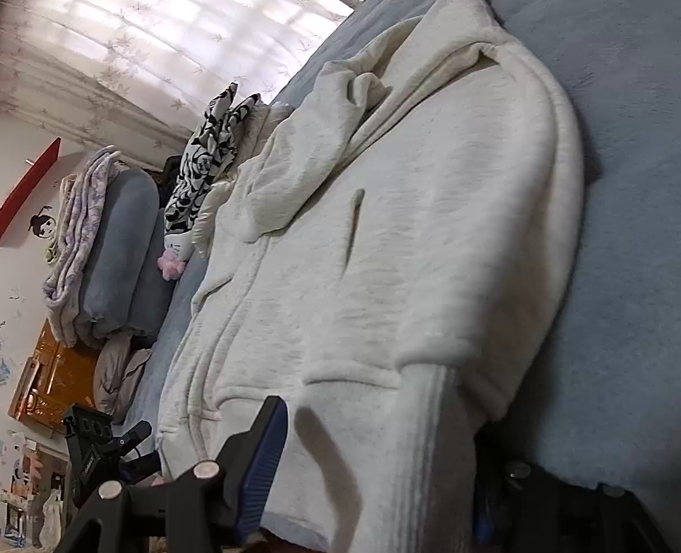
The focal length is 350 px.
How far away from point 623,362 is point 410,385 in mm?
59

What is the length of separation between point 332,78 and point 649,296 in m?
0.348

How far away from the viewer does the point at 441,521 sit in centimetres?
6.3

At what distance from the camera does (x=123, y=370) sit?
1.015 m

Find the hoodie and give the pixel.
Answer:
(404,241)

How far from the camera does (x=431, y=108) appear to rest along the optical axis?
0.217 metres

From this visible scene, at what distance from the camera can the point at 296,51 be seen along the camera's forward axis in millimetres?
1276

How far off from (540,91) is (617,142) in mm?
47

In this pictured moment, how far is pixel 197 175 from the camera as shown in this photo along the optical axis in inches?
24.04

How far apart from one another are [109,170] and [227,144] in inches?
30.96

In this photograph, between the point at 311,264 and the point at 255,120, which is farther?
the point at 255,120

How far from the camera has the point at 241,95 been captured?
1447mm

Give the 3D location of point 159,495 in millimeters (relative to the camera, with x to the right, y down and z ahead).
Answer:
(-47, 53, 64)

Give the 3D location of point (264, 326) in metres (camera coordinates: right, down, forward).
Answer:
(-0.048, 0.031, 0.212)

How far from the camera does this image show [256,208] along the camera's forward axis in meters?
0.329

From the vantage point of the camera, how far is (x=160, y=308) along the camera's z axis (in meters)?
1.104

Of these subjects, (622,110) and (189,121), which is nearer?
(622,110)

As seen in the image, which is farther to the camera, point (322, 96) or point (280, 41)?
point (280, 41)
